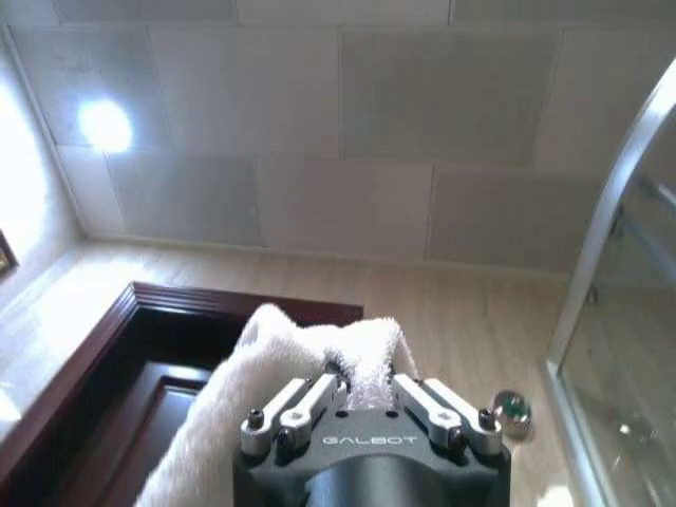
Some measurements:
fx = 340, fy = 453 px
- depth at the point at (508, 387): 90.7 cm
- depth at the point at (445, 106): 101.3 cm
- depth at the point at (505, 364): 95.5 cm
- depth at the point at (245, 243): 134.0 cm
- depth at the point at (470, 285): 117.3 cm
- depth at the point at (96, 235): 145.6 cm
